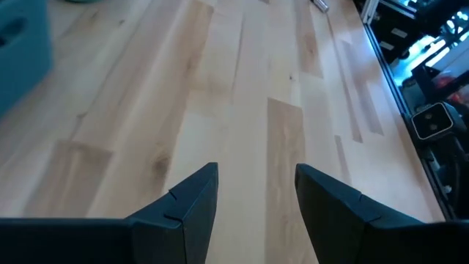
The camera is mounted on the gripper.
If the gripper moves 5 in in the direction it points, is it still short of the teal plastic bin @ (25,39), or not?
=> No.
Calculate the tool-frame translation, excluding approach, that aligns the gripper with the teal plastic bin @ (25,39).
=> Move 15 cm to the left and 6 cm up.
